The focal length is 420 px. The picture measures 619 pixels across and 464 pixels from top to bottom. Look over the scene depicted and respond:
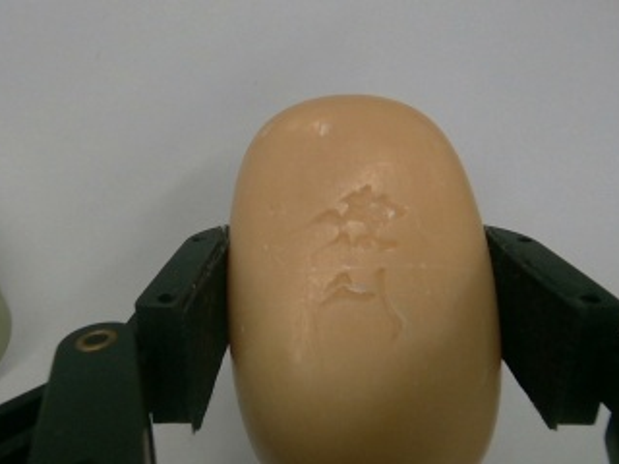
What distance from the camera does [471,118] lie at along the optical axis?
0.19m

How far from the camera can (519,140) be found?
18.2 cm

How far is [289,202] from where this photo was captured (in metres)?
0.08

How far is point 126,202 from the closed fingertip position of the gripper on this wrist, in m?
0.11

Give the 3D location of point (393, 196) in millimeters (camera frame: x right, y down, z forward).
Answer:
(16, -7, 79)

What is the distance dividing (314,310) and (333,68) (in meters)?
0.15

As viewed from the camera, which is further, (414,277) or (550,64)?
(550,64)

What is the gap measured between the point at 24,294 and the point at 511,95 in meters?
0.22

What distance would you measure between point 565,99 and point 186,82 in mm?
175

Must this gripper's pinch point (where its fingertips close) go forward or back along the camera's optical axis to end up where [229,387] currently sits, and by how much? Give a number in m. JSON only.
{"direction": "forward", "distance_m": 0.030}

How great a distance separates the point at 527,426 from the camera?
0.14 m

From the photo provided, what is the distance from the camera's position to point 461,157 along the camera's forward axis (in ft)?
0.59

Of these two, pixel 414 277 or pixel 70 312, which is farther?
pixel 70 312

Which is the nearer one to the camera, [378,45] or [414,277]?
[414,277]

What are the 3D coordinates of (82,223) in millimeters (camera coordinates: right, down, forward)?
(-93, -4, 171)

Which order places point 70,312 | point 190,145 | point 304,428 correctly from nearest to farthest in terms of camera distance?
point 304,428 < point 70,312 < point 190,145

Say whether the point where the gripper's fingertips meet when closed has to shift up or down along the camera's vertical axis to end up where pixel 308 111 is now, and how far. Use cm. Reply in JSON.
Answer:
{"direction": "up", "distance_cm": 3.3}

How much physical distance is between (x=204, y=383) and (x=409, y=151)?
2.30 inches

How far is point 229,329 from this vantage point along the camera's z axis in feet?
0.28

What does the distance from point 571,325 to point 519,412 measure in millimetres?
95

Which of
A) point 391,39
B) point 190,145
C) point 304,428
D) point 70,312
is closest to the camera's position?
point 304,428

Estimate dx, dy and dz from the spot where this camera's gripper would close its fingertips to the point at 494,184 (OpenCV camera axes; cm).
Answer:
(6.7, -2.7, 6.0)

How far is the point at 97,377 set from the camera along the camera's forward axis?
5.8 centimetres

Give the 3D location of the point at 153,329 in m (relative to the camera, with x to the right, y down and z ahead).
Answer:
(-0.025, 0.016, 0.067)

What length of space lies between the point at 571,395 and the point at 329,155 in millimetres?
59

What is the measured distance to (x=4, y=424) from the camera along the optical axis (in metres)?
0.06

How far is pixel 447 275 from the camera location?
7.6 cm
